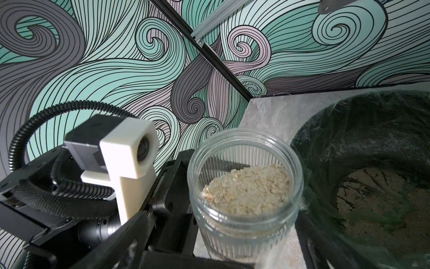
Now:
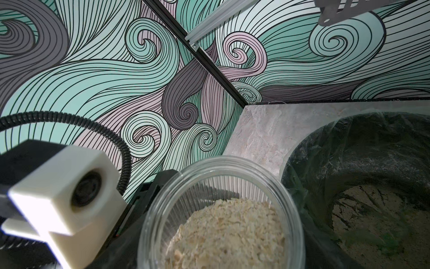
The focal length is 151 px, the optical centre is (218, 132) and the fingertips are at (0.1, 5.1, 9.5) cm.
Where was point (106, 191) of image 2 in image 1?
[152, 154]
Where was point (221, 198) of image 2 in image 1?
[235, 168]
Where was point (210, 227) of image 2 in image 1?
[231, 181]
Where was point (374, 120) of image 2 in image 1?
[372, 99]
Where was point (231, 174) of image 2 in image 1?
[244, 143]
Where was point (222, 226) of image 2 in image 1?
[241, 179]
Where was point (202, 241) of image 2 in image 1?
[227, 188]
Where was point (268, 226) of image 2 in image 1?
[276, 175]
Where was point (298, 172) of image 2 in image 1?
[302, 152]
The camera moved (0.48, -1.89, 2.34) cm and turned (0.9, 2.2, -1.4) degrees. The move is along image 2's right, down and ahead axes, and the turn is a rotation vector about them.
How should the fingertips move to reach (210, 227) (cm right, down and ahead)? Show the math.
In image 1: (231, 181)
Lens distortion: small
With the camera's turn undone = (231, 181) rotated by (-0.9, -2.2, 1.4) degrees = (224, 184)
Disparity in y = 184 - 227 = -43 px
Pixels from centre = 184 - 132 = 52 px
Depth = (focal length × move down - pixels from centre × move ahead) / disparity = (151 × (-1.89) - 52 × 2.34) / (-43) = (-285.39 - 121.68) / (-43) = -407.07 / (-43) = 9.5 cm
Right of the camera ≈ -0.5 cm
Down from the camera ≈ 5.5 cm
Offset = (right, down, depth) - fingertips = (-0.5, 5.5, 9.5) - (0.1, 5.1, 9.5) = (-0.6, 0.4, 0.0) cm
Between the fingers? yes
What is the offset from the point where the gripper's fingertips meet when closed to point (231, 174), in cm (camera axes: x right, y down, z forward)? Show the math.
In image 1: (244, 143)
Lens distortion: small
With the camera's turn undone = (244, 143) rotated by (-0.9, -2.2, 1.4) degrees = (238, 146)
Disparity in y = 146 - 174 = -28 px
Pixels from centre = 146 - 132 = 14 px
Depth = (focal length × move down - pixels from centre × move ahead) / disparity = (151 × (-1.89) - 14 × 2.34) / (-28) = (-285.39 - 32.76) / (-28) = -318.15 / (-28) = 11.4 cm
Right of the camera ≈ 0.9 cm
Down from the camera ≈ 2.9 cm
Offset = (right, down, depth) - fingertips = (0.9, 2.9, 11.4) - (0.1, 5.1, 9.5) = (0.8, -2.2, 1.9) cm
Between the fingers? no
